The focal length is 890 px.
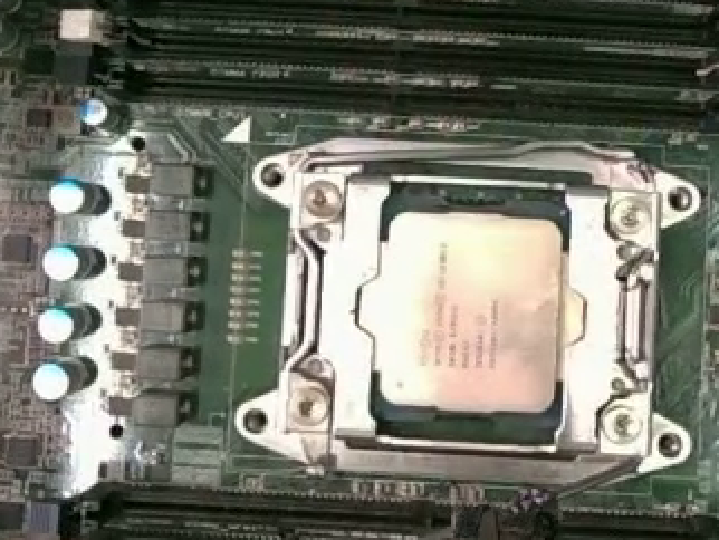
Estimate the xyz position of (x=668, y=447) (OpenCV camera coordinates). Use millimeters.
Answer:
(71, 41, 201)

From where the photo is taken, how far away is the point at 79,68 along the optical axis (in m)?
0.194

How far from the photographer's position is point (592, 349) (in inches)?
7.65

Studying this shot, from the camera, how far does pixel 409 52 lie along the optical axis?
0.202m

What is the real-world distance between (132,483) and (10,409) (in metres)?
0.033

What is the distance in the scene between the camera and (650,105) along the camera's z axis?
196mm

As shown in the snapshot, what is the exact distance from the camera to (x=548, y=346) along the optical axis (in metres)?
0.195

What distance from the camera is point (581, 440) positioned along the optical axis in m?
0.195

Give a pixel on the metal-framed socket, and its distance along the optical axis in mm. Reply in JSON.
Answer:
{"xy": [309, 320], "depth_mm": 202}

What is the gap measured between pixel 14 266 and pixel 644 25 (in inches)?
6.17

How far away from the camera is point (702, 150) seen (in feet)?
0.652

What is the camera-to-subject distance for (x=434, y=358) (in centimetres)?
19.7

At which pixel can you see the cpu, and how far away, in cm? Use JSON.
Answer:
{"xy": [472, 320], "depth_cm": 19.6}

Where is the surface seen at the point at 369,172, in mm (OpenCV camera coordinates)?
(3, -22, 204)

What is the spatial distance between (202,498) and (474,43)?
0.121 metres

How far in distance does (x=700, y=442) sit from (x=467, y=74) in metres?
0.100
